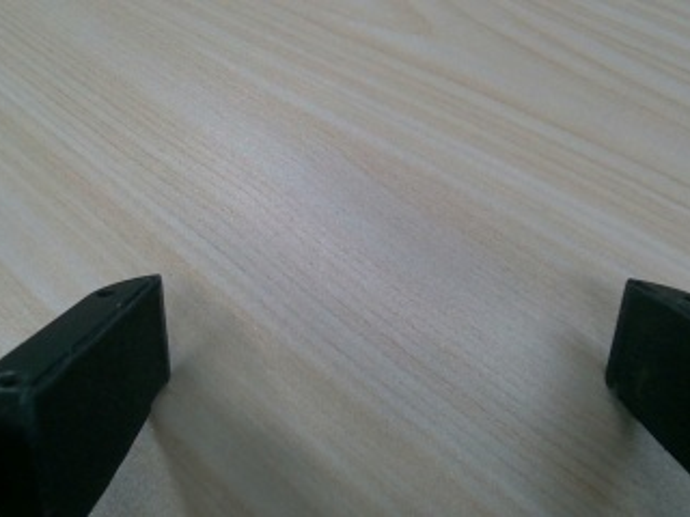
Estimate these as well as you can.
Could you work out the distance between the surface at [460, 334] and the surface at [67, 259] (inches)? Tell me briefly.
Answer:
The distance separating the surface at [460, 334] and the surface at [67, 259] is roughly 3.6 inches.
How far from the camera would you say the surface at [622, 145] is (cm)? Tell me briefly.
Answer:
From the viewpoint of this photo, the surface at [622, 145] is 12.7 centimetres away.
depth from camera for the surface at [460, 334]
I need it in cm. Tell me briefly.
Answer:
The surface at [460, 334] lies at roughly 10.2 centimetres from the camera.
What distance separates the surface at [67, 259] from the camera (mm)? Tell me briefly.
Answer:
In camera coordinates, the surface at [67, 259] has a depth of 110 millimetres.
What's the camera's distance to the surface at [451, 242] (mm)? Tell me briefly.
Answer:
The z-distance from the camera to the surface at [451, 242] is 112 millimetres.
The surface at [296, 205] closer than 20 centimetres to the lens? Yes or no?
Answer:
Yes
